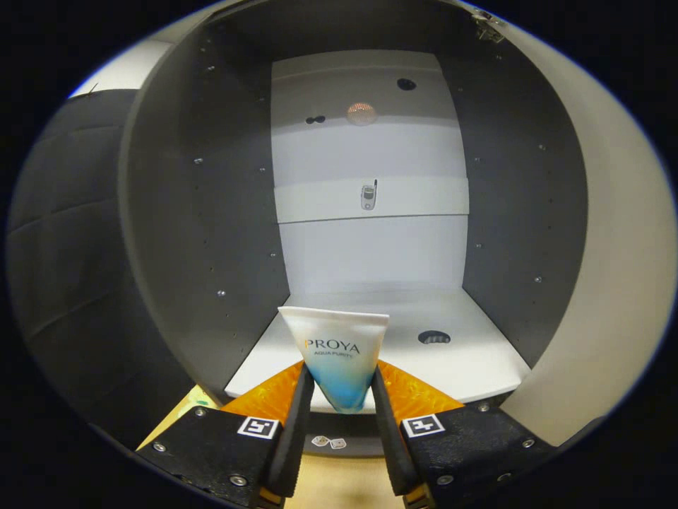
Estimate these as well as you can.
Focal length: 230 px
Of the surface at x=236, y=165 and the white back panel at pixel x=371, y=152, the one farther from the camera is the white back panel at pixel x=371, y=152.
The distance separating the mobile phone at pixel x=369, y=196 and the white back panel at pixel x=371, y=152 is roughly 93 mm.
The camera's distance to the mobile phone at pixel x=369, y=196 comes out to 390 mm.
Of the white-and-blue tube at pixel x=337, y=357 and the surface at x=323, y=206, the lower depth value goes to the white-and-blue tube at pixel x=337, y=357.
